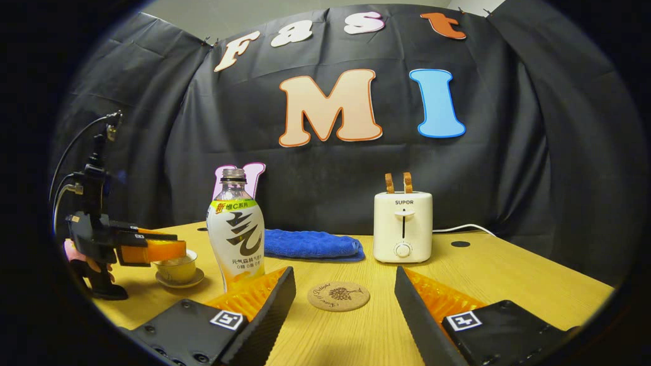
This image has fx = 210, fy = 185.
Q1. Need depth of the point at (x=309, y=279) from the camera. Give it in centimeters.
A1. About 33.9 cm

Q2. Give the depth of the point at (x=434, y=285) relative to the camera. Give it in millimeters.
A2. About 100 mm

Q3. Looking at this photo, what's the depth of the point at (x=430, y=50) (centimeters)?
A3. About 53.5 cm

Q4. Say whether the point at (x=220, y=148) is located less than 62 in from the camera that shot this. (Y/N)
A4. Y

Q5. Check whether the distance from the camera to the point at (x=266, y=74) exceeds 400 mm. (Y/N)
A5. Y

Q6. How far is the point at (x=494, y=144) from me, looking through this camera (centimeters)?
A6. About 46.8 cm

